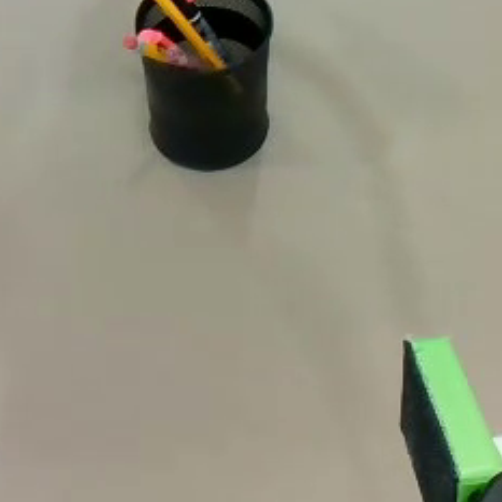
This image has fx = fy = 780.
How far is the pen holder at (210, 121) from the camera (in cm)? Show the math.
True size ≈ 7.2 cm
Opposite edges: (144, 69), (265, 74)
Size in the image = √((265 − 144)² + (74 − 69)²) = 121 px
Depth = focal length × true size / size in the image = 780 × 7.2 / 121 = 46.4 cm
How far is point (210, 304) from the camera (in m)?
0.463
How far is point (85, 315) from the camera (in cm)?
46.5
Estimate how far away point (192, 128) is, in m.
0.483
